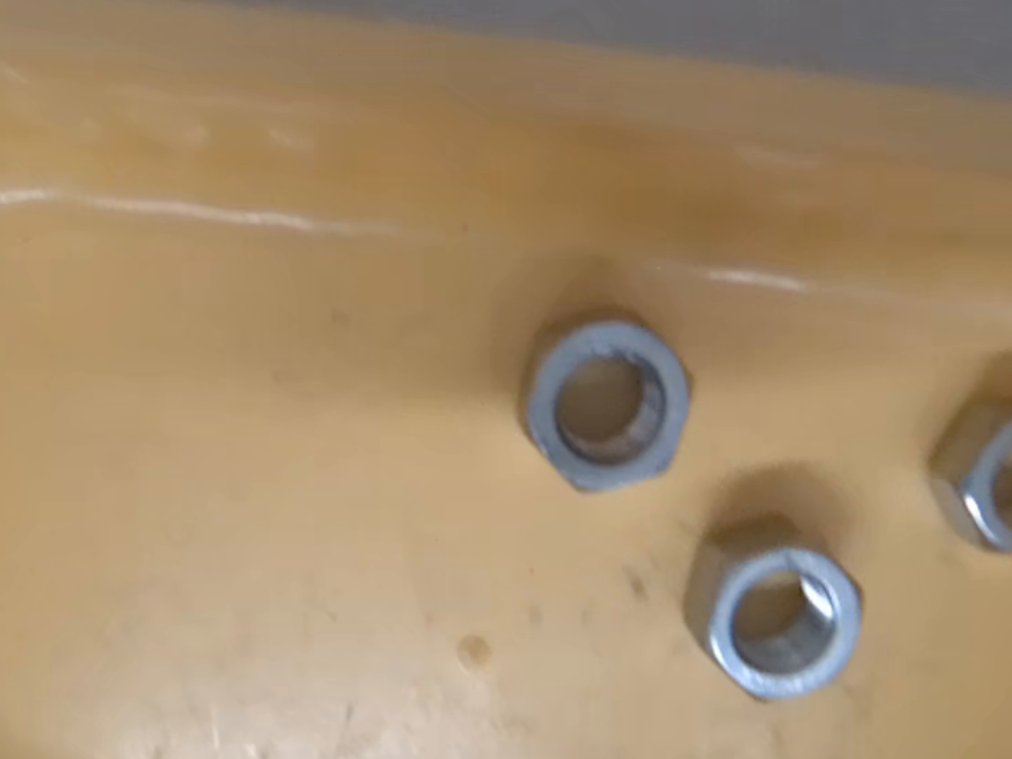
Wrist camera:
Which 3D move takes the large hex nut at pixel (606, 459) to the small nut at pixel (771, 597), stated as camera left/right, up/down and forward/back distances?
Right by 3.0 centimetres; down by 2.2 centimetres; forward by 1.0 centimetres.
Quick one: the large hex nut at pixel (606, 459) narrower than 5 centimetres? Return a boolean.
True
